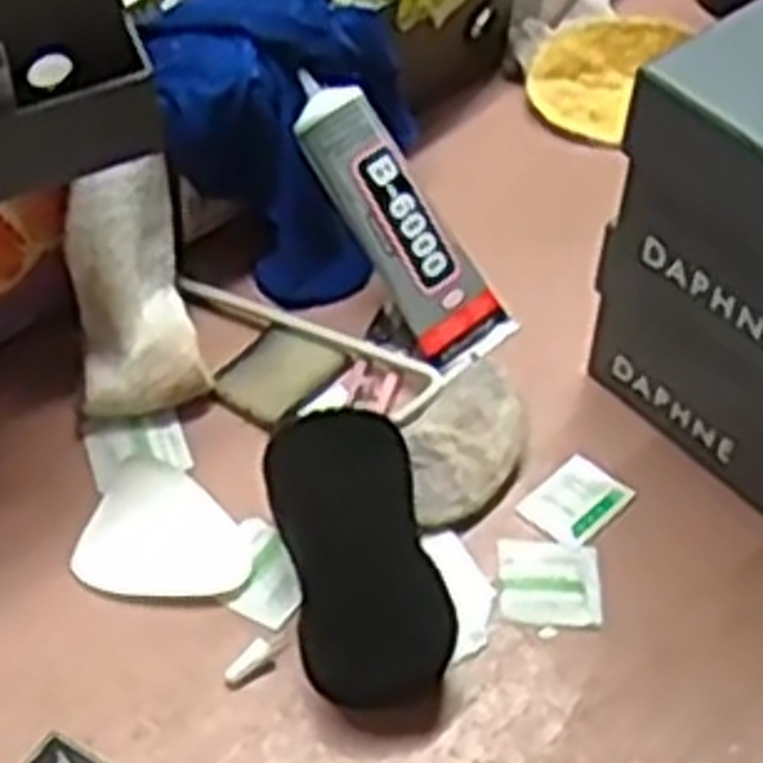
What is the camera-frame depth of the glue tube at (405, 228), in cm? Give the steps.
Edges: (311, 96), (476, 355)
Physical size across the line of sight ~ 14.8 cm
Apparent size = sqrt((476 - 311)**2 + (355 - 96)**2) = 307 px
Focal length ~ 1470 px
Depth = focal length * physical size / apparent size = 1470 * 14.8 / 307 = 70.9 cm
